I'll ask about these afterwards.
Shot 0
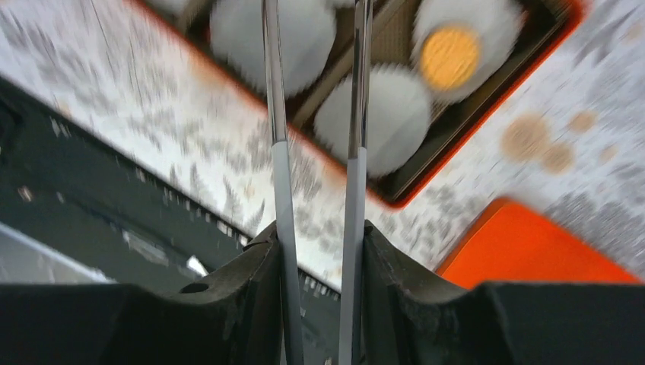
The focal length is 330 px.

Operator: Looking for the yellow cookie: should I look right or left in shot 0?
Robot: right
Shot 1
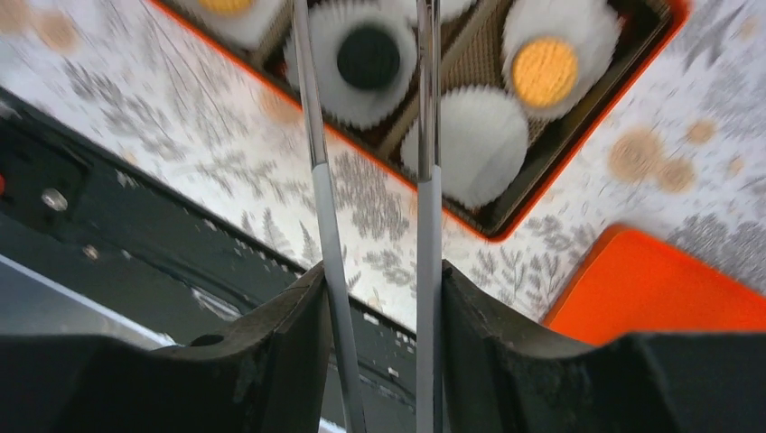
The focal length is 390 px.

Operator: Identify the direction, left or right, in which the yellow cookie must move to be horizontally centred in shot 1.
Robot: left
